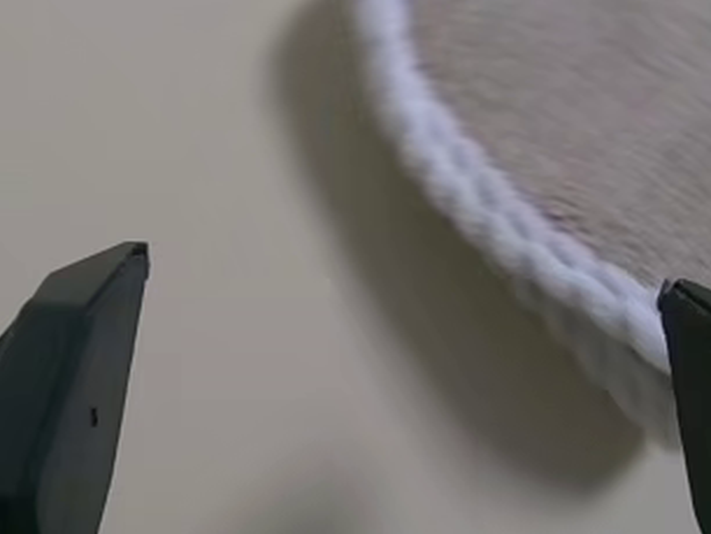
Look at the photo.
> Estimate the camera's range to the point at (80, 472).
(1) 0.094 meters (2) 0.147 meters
1
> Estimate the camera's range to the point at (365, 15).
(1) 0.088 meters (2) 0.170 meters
2
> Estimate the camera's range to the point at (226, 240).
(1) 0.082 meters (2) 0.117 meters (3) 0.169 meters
3
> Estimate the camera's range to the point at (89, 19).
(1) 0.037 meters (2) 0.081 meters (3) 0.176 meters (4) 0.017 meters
3
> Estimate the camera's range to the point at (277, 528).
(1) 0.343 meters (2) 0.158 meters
2
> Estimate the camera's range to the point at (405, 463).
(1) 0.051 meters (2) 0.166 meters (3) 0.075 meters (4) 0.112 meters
2
